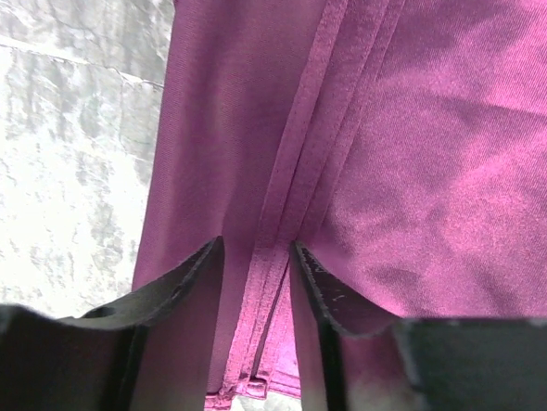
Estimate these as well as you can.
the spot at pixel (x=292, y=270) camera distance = 13.7 cm
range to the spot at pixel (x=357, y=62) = 12.8 cm
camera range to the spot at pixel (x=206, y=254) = 12.1 cm
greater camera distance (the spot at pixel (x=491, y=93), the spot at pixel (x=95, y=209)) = the spot at pixel (x=95, y=209)
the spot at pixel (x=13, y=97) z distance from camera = 15.4 cm
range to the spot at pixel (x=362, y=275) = 15.2 cm
